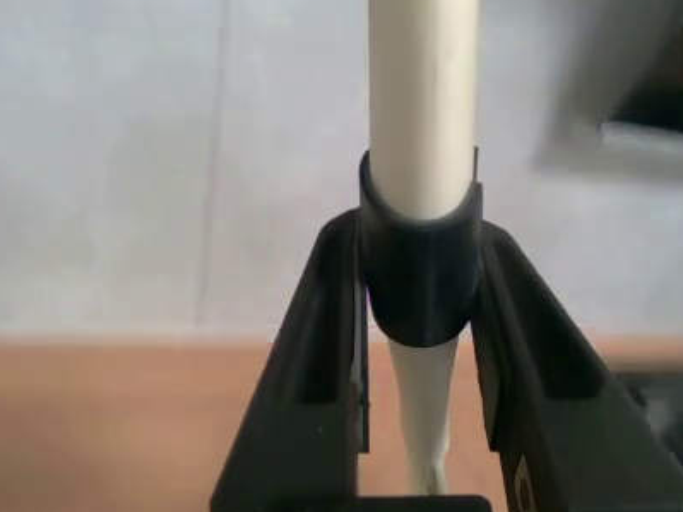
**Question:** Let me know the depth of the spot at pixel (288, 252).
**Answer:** 76.9 centimeters

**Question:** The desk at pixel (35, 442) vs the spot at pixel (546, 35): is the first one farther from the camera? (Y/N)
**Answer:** N

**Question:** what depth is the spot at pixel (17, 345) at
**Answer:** 70.3 centimeters

